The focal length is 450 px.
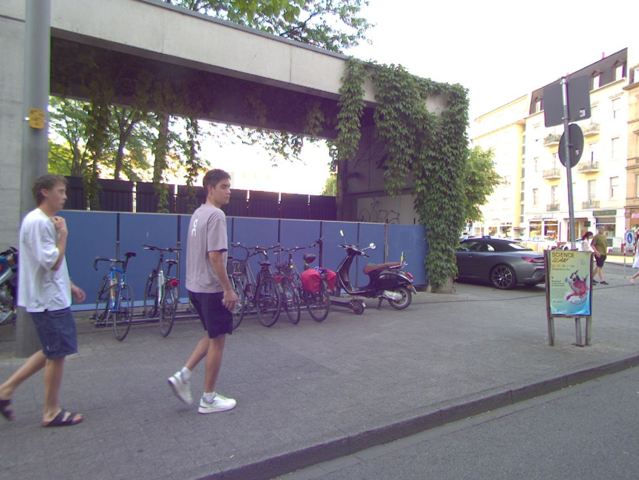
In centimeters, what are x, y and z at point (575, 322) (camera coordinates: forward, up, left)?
(797, -135, -436)

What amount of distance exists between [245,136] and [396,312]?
54.8ft

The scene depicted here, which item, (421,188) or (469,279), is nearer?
(421,188)

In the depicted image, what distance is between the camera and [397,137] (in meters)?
10.4

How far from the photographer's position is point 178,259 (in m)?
3.53

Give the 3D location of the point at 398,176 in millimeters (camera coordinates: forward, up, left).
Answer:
(10846, 1458, -1867)

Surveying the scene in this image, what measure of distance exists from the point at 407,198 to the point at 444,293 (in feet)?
9.52

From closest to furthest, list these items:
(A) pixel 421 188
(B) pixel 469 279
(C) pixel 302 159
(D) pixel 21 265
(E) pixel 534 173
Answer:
(D) pixel 21 265
(A) pixel 421 188
(B) pixel 469 279
(C) pixel 302 159
(E) pixel 534 173

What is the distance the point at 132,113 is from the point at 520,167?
65.5m

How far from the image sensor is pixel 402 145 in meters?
10.5

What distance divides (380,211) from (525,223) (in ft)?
182

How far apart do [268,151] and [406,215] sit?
9.74 m

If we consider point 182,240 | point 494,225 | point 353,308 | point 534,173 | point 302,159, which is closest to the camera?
point 182,240

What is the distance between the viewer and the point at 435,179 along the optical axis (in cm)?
1121

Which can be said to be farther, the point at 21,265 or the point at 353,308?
the point at 353,308

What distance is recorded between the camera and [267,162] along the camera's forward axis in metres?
20.8

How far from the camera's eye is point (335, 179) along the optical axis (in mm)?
14518

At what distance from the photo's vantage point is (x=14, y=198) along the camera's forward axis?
312cm

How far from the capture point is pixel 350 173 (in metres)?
13.7

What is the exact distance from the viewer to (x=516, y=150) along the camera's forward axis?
65.1 metres

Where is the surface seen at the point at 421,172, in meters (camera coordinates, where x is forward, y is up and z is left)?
(11.31, 1.60, -2.51)

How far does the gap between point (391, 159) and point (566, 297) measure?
5.17 m

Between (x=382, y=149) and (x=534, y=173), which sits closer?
(x=382, y=149)
